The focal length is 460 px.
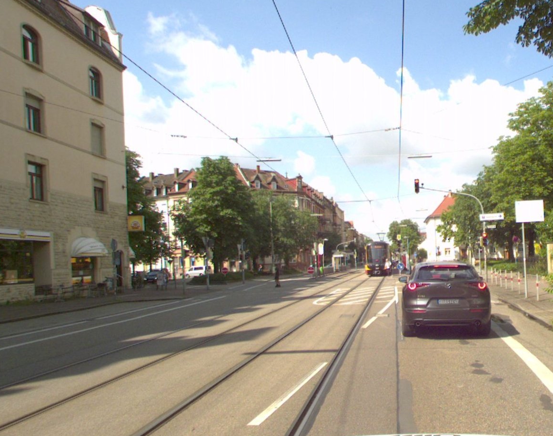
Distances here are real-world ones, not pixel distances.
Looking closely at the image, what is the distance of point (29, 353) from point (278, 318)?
539cm

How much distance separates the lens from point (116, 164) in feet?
117

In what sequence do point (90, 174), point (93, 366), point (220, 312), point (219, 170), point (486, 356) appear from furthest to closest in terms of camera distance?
point (219, 170), point (90, 174), point (220, 312), point (93, 366), point (486, 356)

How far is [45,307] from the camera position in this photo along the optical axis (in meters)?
24.4

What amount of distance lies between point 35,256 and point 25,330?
12.2m

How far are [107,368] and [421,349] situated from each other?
16.4ft

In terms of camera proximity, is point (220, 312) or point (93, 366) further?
point (220, 312)

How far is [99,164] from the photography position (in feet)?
111

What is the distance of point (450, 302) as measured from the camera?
824 centimetres

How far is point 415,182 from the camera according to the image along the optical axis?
27451 millimetres

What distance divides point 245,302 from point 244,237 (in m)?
31.6

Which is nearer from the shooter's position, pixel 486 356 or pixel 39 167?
pixel 486 356

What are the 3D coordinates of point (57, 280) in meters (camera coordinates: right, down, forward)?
(-10.88, 3.46, 29.08)

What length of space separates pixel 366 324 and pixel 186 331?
4.50 metres

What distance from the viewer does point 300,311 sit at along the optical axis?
14887 millimetres

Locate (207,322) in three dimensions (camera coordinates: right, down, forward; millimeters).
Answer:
(-1724, 2944, 14067)

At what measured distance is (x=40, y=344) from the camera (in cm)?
1266

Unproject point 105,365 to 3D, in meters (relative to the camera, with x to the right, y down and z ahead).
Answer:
(-2.58, 2.41, 8.51)

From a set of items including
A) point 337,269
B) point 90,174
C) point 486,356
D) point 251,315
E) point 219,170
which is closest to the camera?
point 486,356

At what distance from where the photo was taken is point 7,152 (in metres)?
27.0

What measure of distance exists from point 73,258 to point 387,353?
93.4ft

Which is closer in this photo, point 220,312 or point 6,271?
point 220,312

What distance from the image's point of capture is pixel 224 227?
52.2m
